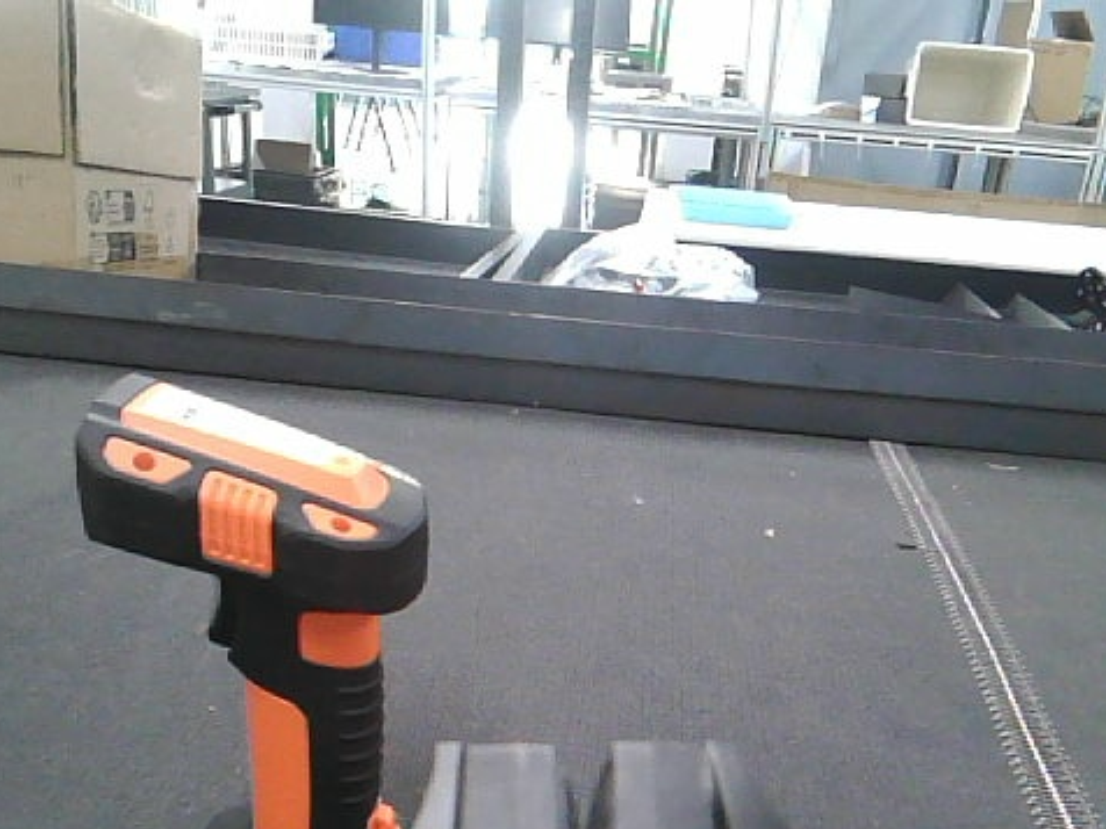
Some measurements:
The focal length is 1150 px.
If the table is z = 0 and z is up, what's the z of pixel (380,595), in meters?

0.139 metres

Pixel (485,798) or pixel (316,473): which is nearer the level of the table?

pixel (316,473)

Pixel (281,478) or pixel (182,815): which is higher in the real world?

pixel (281,478)

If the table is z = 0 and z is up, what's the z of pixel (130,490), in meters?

0.171 metres

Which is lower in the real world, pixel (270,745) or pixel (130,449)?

pixel (270,745)

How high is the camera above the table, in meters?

0.304 metres

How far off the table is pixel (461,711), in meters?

0.000 metres

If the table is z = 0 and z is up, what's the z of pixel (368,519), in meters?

0.160 metres

